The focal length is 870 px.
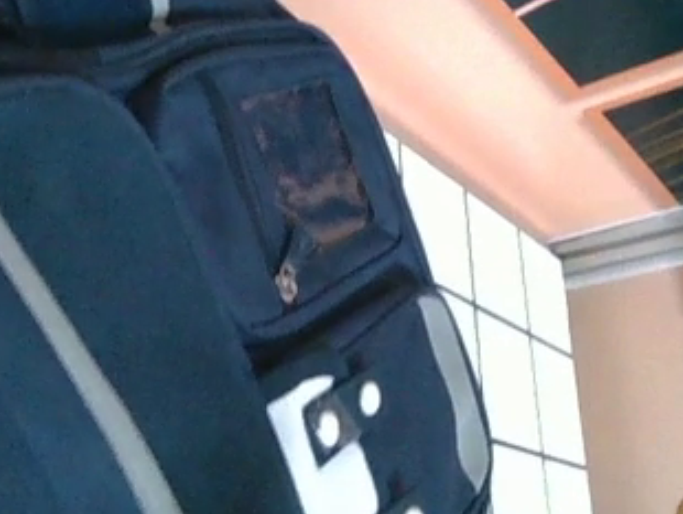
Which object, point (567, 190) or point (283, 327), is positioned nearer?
point (283, 327)

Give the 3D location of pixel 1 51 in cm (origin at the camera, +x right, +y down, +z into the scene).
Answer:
(-11.2, -6.7, 27.7)

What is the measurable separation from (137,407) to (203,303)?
5.0 centimetres

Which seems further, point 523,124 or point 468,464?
point 523,124

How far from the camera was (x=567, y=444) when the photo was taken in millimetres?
764

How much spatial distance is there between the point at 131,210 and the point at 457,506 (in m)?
0.243

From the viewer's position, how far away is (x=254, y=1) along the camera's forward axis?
418mm

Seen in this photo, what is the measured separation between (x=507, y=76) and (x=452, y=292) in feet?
0.527

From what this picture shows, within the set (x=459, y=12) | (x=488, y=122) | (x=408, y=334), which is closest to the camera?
(x=408, y=334)

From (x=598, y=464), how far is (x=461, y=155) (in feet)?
1.116

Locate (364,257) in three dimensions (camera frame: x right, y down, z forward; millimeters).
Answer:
(11, 0, 424)

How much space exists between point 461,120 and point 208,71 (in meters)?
0.350

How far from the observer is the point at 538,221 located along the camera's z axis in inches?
32.90

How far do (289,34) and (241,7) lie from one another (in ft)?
0.087

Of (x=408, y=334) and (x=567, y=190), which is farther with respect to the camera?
(x=567, y=190)

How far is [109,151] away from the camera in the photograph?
0.288 metres

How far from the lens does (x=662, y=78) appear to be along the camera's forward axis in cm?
63.8

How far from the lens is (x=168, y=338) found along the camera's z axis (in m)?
0.297

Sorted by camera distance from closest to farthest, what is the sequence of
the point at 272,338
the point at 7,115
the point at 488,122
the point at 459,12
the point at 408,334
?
the point at 7,115 < the point at 272,338 < the point at 408,334 < the point at 459,12 < the point at 488,122

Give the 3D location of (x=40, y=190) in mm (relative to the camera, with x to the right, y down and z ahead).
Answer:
(-93, -21, 264)

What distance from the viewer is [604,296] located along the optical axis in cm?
89.5

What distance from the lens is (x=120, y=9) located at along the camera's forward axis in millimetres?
337

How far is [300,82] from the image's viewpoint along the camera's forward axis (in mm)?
413
